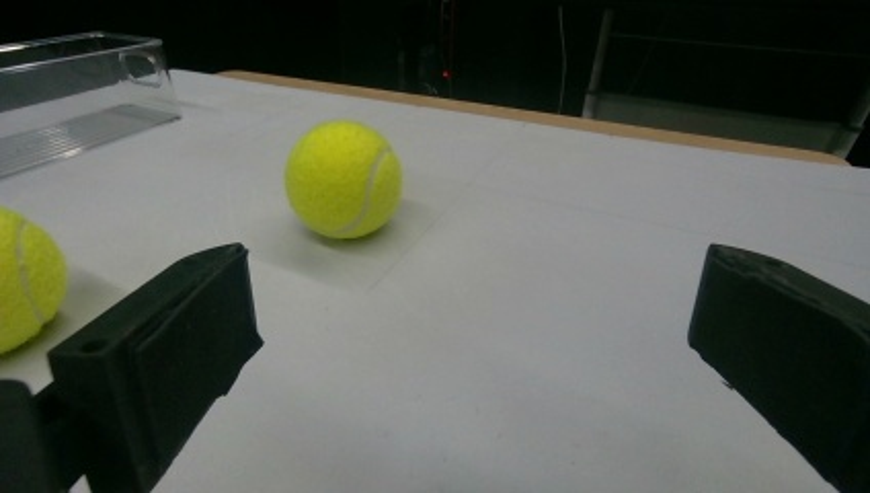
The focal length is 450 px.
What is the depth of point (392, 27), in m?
1.52
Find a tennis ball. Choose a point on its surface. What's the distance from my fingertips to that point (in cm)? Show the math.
Where the fingertips would meet: pixel (469, 280), depth ≈ 11.2 cm
Tennis ball: pixel (343, 171), depth ≈ 22.3 cm
Forward = object depth - fingertip depth = 22.3 - 11.2 = 11.1 cm
Right of the fingertips ≈ -5.4 cm
Down from the fingertips ≈ -4.6 cm
Distance = √(forward² + right² + down²) = √(11.1² + (-5.4)² + (-4.6)²) = 13.2 cm
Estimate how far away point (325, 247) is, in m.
0.26
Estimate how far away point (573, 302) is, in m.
0.22
